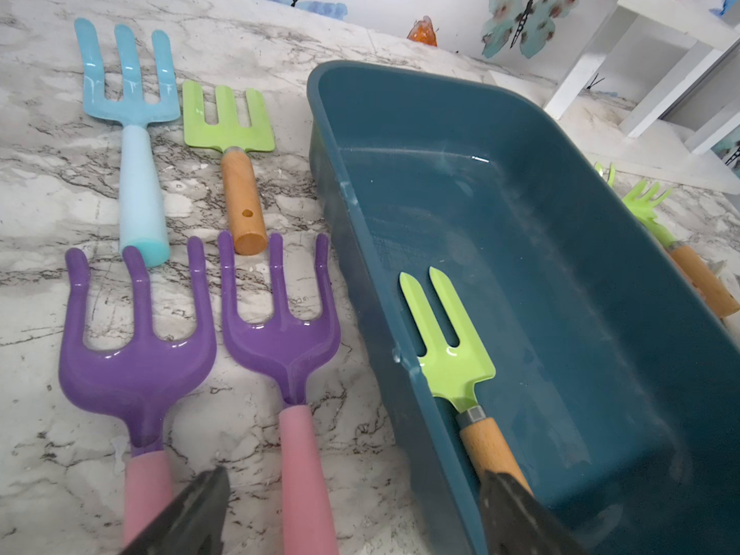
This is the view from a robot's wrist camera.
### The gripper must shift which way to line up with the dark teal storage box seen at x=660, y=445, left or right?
right

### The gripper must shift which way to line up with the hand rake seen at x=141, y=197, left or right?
left

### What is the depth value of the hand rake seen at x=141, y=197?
~20.6 cm

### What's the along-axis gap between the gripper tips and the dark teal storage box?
~11.1 cm

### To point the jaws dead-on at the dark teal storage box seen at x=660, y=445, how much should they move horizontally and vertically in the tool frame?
right: 22.1 cm, down: 11.7 cm

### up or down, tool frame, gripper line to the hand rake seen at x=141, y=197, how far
up: 4.1 cm

